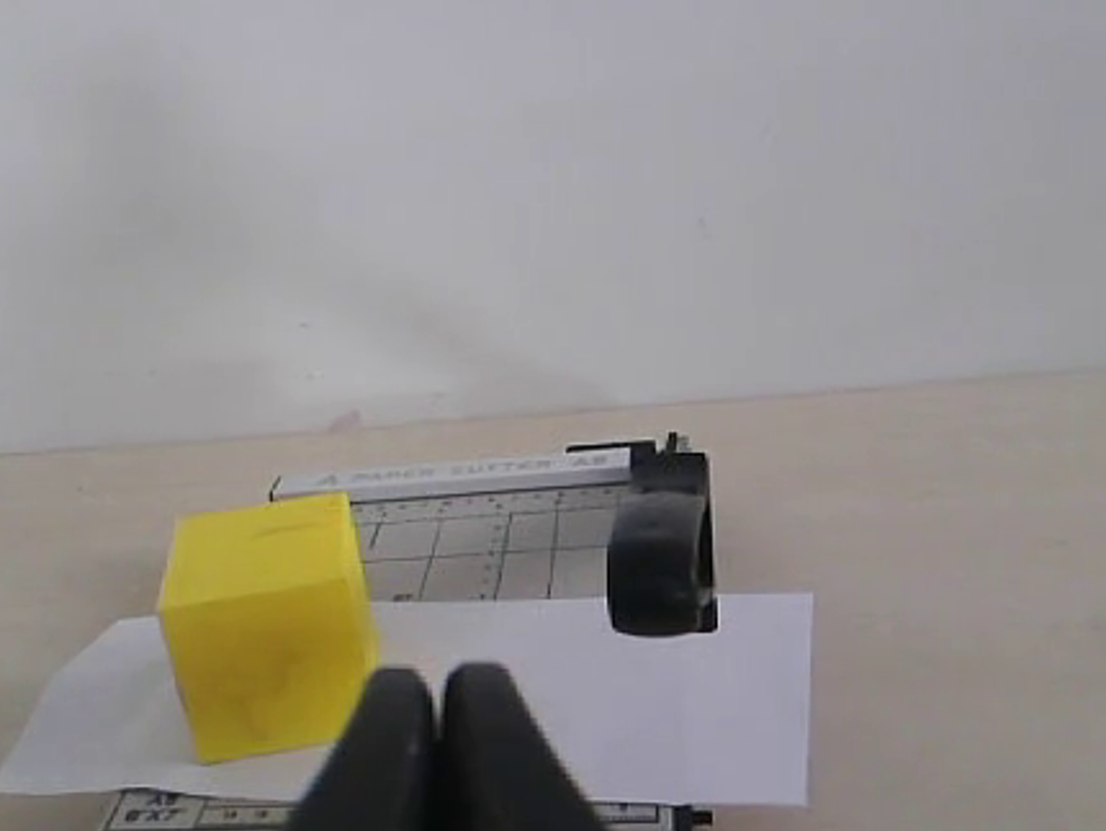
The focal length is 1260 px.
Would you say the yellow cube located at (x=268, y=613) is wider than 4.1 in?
No
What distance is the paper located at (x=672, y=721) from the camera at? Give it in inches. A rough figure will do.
About 15 in
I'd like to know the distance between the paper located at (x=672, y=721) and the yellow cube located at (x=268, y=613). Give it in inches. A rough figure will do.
About 5 in
